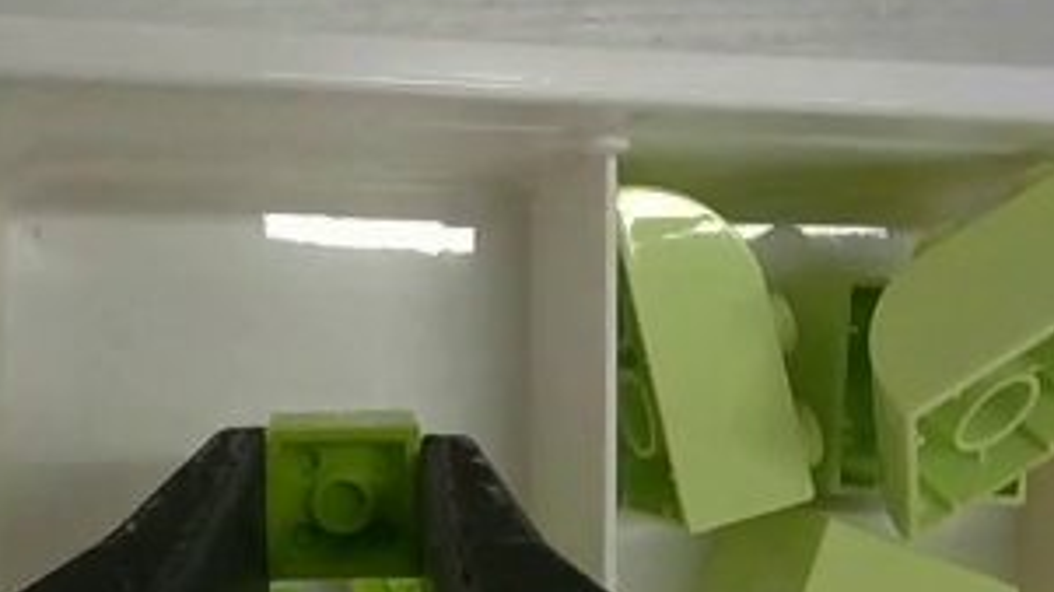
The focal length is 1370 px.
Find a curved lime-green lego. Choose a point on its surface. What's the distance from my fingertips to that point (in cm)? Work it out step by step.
Where the fingertips would meet: pixel (364, 463), depth ≈ 14.9 cm
Curved lime-green lego: pixel (709, 418), depth ≈ 18.2 cm
Forward = object depth - fingertip depth = 18.2 - 14.9 = 3.3 cm
Right of the fingertips ≈ 4.4 cm
Down from the fingertips ≈ -0.2 cm
Distance = sqrt(forward^2 + right^2 + down^2) = sqrt(3.3^2 + 4.4^2 + (-0.2)^2) = 5.5 cm
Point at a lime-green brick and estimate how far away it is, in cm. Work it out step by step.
Pixel: (344, 467)
Edge pixels: (343, 415), (343, 576)
Apparent span = 576 - 415 = 161 px
True span ≈ 1.8 cm
Depth = focal length * true span / apparent span = 1370 * 1.8 / 161 = 15.3 cm
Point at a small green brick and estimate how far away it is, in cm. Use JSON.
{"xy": [810, 590], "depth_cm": 18.4}
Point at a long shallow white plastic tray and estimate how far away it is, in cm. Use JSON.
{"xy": [117, 243], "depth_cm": 20.1}
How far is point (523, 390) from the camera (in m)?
0.211
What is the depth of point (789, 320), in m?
0.189
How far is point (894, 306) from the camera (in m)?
0.174
